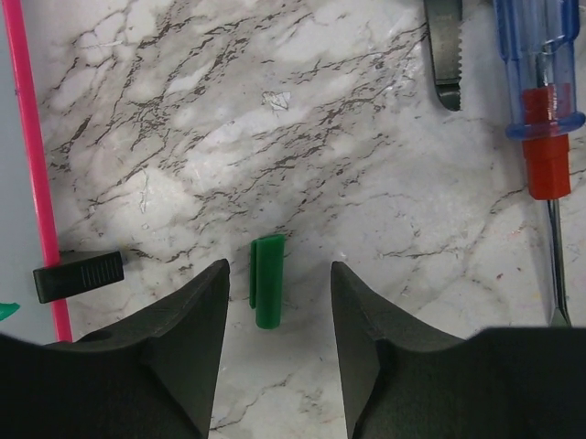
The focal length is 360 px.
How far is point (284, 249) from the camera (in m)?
0.158
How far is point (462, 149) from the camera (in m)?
0.146
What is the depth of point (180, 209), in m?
0.157
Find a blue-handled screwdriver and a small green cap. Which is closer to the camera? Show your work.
Blue-handled screwdriver: pixel (540, 83), depth ≈ 12.0 cm
Small green cap: pixel (268, 281), depth ≈ 15.2 cm
Compare the depths: 12.0 < 15.2
Closer: blue-handled screwdriver
